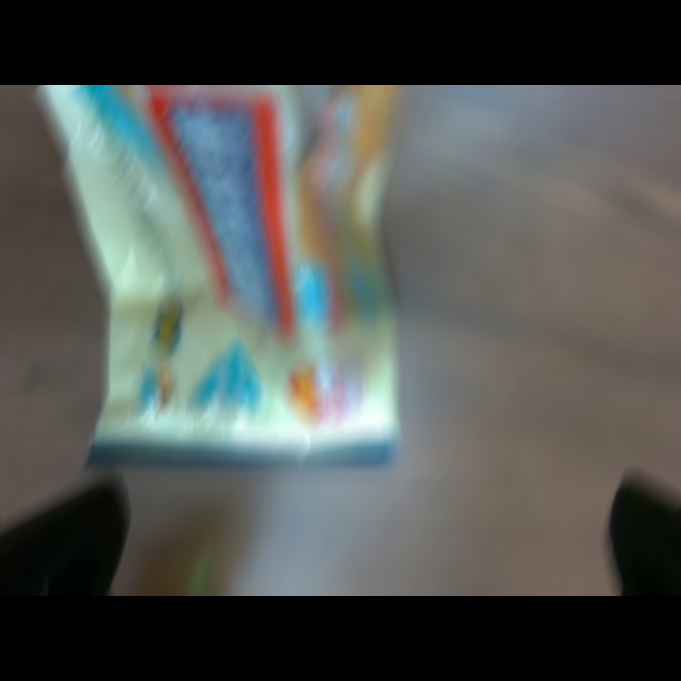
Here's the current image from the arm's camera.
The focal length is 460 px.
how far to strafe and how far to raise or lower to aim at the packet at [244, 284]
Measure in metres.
left 0.042, up 0.016
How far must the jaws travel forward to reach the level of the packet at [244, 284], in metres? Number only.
0.092
